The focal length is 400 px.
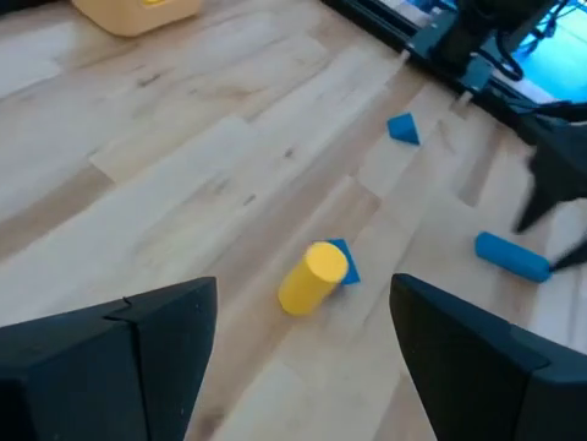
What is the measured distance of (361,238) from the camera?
14.62 inches

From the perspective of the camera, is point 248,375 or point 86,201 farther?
point 86,201

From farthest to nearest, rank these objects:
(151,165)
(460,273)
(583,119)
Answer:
(583,119), (460,273), (151,165)

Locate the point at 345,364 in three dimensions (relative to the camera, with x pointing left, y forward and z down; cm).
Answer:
(-3.8, 29.4, 10.6)

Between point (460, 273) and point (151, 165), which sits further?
point (460, 273)

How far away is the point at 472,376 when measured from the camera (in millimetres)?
72

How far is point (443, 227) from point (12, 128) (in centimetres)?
40.7

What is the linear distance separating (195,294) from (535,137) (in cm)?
37.9

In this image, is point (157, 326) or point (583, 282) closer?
point (157, 326)

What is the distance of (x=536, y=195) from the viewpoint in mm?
392

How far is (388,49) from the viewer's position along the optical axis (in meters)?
0.61

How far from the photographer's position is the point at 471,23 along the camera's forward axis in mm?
547

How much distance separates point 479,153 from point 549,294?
196 millimetres

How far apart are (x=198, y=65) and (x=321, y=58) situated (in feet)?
0.58

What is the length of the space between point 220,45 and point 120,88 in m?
0.15

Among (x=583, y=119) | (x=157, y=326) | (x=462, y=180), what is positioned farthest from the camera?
(x=583, y=119)

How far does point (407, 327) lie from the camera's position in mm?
95

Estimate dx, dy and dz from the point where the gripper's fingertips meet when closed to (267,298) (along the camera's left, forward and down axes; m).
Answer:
(0.023, 0.192, 0.039)

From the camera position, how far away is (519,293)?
40.4 centimetres

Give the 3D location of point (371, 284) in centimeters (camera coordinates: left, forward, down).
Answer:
(-6.6, 34.5, 5.5)

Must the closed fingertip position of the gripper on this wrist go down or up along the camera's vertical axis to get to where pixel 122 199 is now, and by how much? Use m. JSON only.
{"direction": "up", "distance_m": 0.037}

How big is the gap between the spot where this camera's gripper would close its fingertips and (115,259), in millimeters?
211

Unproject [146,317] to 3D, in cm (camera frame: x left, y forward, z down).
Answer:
(2.6, 6.8, 1.7)

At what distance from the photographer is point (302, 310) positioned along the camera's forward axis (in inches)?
11.66

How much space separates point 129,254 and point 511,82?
2.097 ft

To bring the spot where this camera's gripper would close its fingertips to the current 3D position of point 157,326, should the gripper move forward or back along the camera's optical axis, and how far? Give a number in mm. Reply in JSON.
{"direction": "back", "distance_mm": 40}

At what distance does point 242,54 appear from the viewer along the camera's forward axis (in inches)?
18.53
